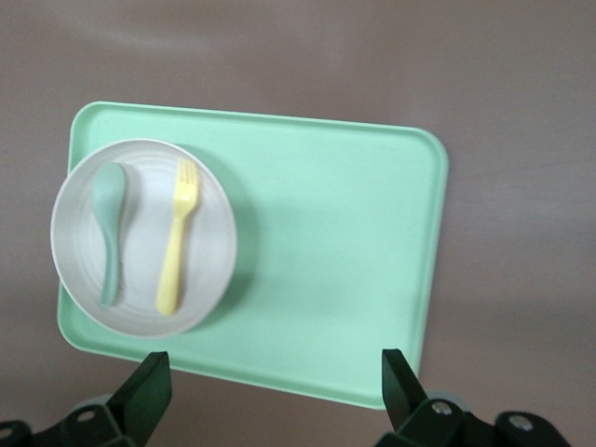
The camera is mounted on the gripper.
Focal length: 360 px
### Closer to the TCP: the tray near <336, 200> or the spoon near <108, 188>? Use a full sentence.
The jaws are nearer to one of the tray and the spoon, namely the tray.

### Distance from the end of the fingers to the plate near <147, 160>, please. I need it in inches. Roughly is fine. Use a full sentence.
The distance from the fingertips to the plate near <147, 160> is 11 inches.

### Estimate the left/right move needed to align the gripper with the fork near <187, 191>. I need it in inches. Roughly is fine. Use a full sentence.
To be in line with the fork, the fingertips should slide 4 inches to the left.

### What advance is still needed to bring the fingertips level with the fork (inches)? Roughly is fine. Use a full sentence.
Along where the gripper points, the separation between its tips and the fork is 8 inches.

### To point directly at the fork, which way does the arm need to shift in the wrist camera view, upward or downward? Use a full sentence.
The gripper, to aim squarely at the fork, must move in the image up.

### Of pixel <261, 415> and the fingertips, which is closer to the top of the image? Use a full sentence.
The fingertips are nearer the top of the image than pixel <261, 415>.

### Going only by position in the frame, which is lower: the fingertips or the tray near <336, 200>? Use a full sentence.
The fingertips are lower in the frame.

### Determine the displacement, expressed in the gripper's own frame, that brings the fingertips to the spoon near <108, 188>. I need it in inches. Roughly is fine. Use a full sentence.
The hand-frame displacement from the fingertips to the spoon near <108, 188> is 7 inches to the left, 3 inches up and 8 inches forward.

